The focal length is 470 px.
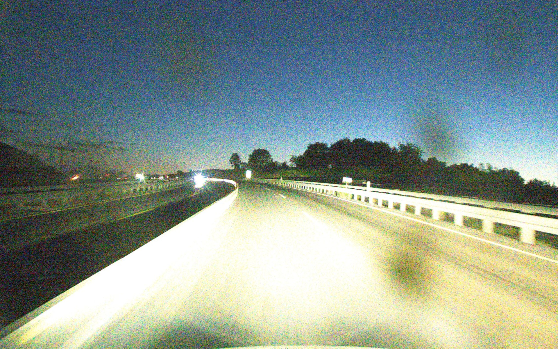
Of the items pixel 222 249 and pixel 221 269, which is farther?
pixel 222 249

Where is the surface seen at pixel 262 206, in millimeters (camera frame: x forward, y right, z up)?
(21836, -990, -1565)

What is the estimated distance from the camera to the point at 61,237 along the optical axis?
10922 millimetres

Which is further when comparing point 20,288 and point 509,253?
point 509,253

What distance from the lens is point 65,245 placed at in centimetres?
981

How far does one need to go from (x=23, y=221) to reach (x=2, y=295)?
32.1 feet

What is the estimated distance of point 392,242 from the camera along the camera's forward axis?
1067 centimetres

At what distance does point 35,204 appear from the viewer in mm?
20332

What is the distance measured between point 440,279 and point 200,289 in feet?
11.6

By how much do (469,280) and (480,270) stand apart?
3.09 ft

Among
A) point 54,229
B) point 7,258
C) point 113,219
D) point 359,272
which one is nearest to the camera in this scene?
point 359,272

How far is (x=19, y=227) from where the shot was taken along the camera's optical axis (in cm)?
1271

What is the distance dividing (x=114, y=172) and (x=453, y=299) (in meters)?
28.2

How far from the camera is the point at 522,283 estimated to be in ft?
22.2

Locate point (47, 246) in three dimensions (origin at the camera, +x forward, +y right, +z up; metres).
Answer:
(9.68, -4.87, -1.46)

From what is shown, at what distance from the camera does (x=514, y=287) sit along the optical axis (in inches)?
256

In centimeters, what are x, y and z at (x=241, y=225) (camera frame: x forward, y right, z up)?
(1392, -125, -152)

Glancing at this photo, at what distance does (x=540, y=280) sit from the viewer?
6991 mm

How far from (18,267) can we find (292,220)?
31.0 feet

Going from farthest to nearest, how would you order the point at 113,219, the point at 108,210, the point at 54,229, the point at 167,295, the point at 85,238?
the point at 108,210, the point at 113,219, the point at 54,229, the point at 85,238, the point at 167,295

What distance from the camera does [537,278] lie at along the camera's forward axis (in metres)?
7.23

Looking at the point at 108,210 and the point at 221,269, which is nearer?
the point at 221,269

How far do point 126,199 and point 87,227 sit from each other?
1457 cm
